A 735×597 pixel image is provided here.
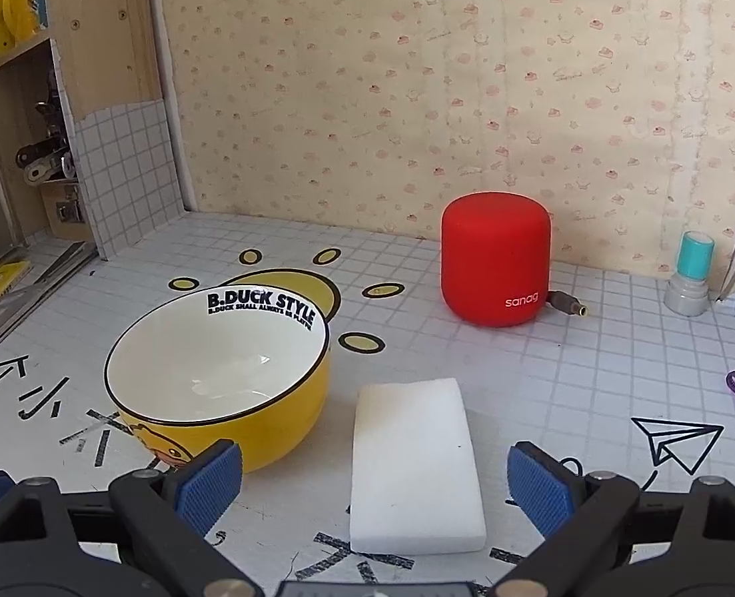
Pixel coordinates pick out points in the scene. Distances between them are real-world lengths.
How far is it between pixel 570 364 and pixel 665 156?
0.635 feet

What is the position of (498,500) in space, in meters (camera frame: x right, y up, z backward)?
(0.064, -0.098, -0.223)

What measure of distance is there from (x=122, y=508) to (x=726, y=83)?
42.7cm

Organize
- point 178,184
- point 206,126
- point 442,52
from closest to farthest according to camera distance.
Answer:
point 442,52, point 206,126, point 178,184

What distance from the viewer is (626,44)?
0.308 m

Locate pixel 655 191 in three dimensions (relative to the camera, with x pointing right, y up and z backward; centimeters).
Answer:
(23.7, 9.2, -35.8)

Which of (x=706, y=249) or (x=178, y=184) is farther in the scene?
(x=178, y=184)

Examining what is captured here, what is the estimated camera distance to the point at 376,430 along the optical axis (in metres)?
0.246

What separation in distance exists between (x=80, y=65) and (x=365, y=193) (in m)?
0.330

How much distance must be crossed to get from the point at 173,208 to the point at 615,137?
491 mm

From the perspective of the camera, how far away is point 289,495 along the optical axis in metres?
0.236

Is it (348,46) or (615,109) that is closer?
(615,109)

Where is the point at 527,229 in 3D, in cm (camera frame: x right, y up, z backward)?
(10.3, 4.6, -31.0)

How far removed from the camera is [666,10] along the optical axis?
0.278m

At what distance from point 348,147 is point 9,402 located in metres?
0.376

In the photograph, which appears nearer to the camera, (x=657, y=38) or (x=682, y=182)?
(x=657, y=38)

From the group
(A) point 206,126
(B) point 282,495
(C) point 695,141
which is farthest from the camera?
(A) point 206,126

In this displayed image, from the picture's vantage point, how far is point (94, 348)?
354 mm

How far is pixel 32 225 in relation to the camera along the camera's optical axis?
1.908 ft

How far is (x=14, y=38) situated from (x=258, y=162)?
362 millimetres

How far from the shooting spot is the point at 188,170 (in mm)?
570

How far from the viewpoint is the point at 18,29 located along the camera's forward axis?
0.398 m

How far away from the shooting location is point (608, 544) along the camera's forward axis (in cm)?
6.3
